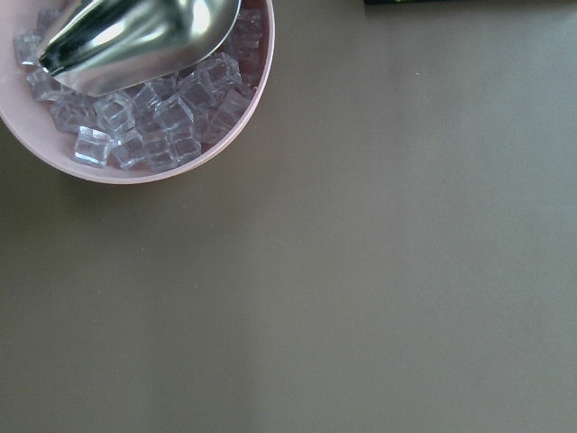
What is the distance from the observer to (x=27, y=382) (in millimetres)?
369

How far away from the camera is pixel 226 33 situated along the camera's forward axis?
0.925 feet

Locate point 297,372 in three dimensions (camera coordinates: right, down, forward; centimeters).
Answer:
(0.7, 13.6, 36.2)

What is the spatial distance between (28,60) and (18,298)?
0.20 m

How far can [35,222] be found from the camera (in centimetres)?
37.2

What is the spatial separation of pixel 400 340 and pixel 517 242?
132 millimetres

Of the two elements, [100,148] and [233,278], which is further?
[233,278]

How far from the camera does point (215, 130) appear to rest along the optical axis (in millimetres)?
309

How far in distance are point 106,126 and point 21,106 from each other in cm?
5.8

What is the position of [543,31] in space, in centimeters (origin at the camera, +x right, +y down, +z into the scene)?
(22.2, -16.1, 36.3)

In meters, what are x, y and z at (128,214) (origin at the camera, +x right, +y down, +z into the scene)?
(-0.143, -0.001, 0.370)

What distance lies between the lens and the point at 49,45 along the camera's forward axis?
292 mm

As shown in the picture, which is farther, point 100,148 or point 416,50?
point 416,50

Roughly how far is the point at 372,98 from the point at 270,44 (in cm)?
12.2

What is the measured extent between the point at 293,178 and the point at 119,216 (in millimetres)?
158

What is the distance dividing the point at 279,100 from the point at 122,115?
132 millimetres

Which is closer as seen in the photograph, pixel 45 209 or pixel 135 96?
pixel 135 96

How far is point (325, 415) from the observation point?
1.181 feet

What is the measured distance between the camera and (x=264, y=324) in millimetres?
364

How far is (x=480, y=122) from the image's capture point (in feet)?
1.19

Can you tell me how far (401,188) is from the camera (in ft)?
1.19
